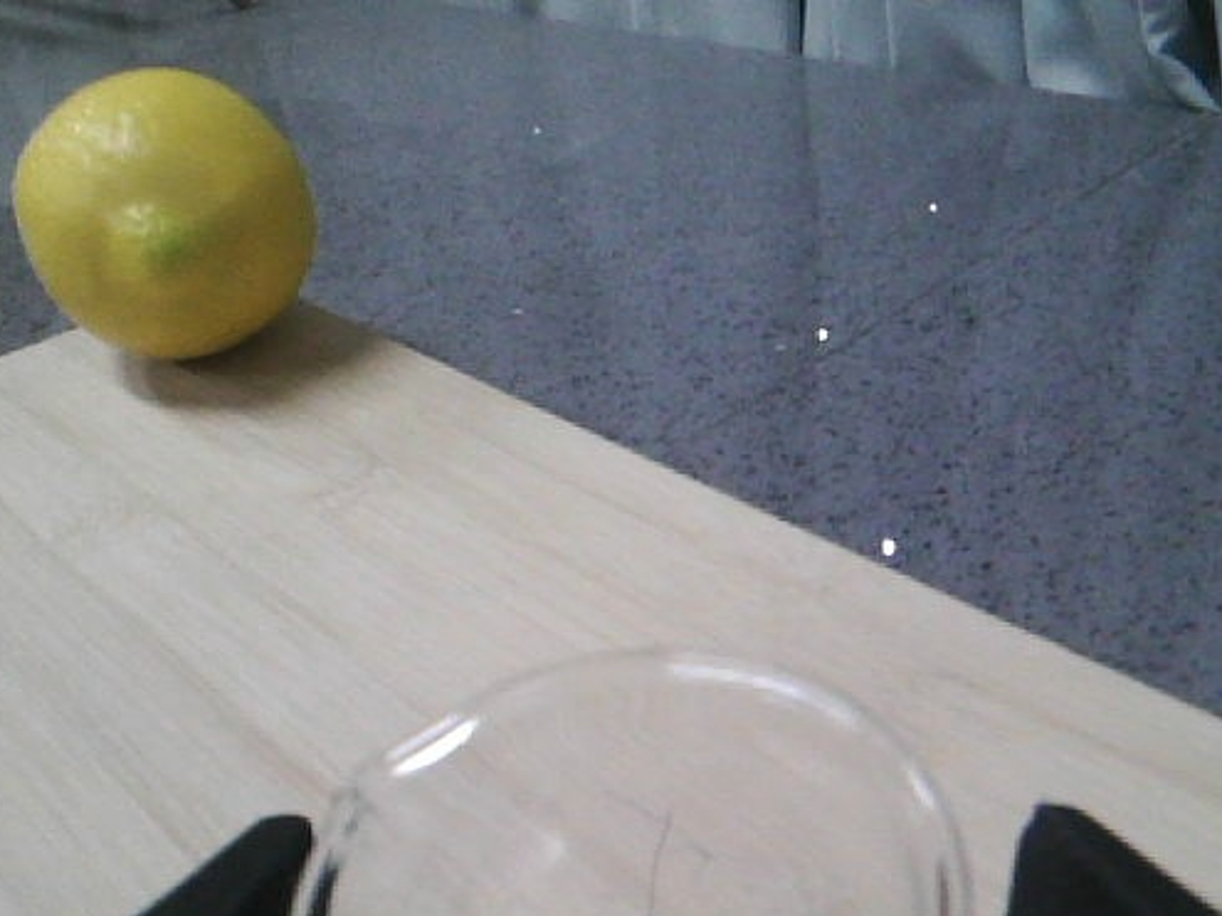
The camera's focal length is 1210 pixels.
<question>Looking at the picture, what's the actual width of the lemon @ (166, 220) (inches)?</question>
<answer>Around 2.5 inches across.</answer>
